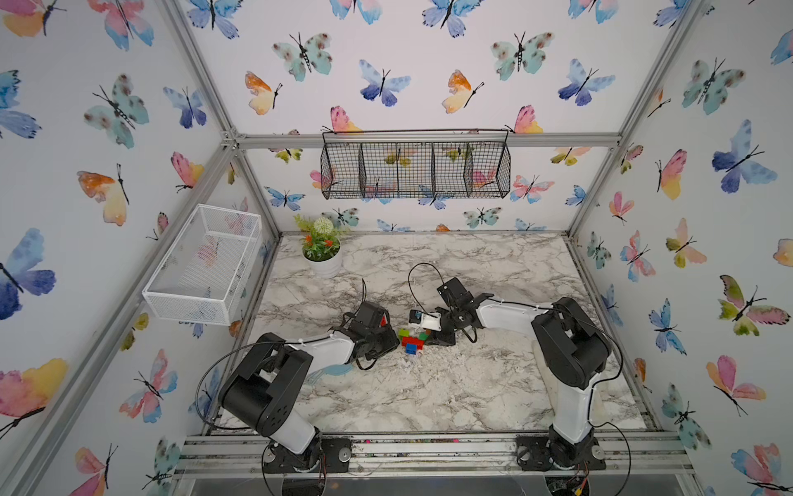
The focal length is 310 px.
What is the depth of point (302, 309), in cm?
102.1
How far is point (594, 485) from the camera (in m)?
0.717
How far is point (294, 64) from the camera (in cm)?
81.5
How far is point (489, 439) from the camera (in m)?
0.786
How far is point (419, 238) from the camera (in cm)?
122.0
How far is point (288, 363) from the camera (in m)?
0.473
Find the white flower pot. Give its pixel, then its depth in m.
(326, 268), 1.046 m
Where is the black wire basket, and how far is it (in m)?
(420, 163), 0.990 m
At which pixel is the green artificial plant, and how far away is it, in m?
(321, 241), 0.988 m
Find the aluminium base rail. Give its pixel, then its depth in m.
(634, 453), 0.770 m
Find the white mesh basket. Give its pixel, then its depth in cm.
(208, 265), 88.4 cm
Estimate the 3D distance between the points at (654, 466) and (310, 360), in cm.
85.2
